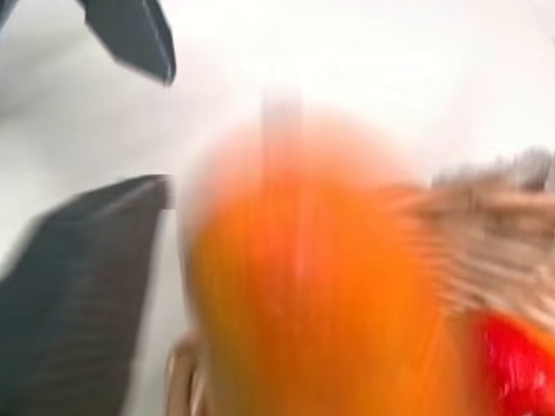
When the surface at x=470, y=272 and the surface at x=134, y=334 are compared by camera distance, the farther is the surface at x=470, y=272.
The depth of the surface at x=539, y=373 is 22.6 cm.
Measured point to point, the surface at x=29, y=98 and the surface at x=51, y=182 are 5.9 cm apart.
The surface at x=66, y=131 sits 33.5 cm from the camera.
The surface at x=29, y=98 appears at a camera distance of 34.5 cm.
